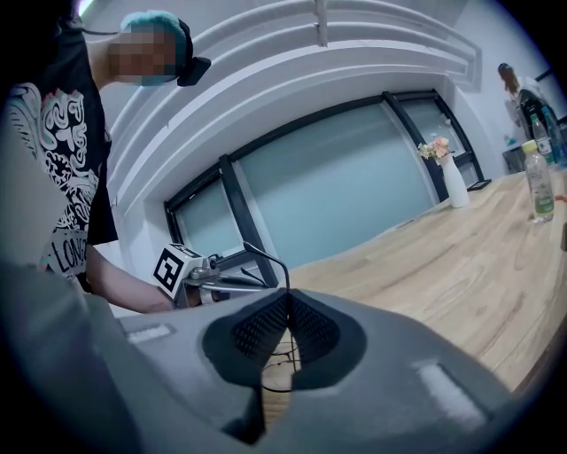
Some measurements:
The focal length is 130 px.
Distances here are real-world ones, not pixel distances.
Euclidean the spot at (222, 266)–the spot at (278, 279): 53.8 cm
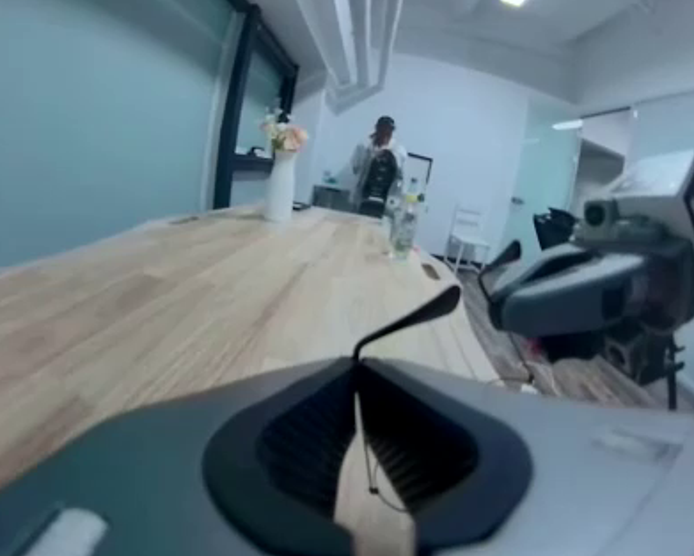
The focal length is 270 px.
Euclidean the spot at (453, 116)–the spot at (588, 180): 229.6 cm
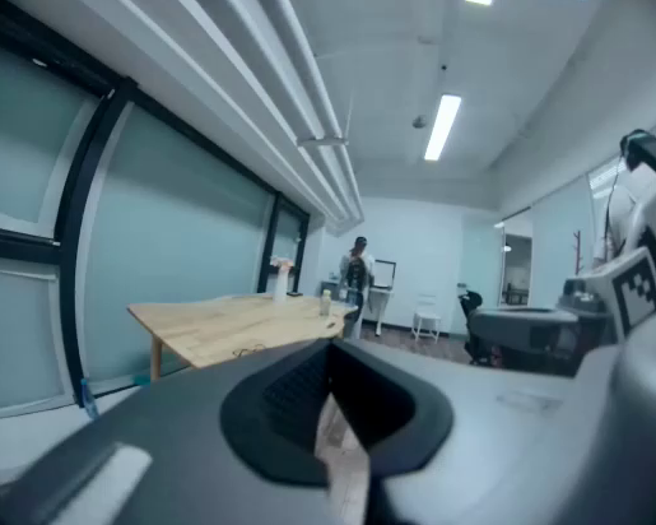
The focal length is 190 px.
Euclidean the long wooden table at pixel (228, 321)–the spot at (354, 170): 417.7 cm
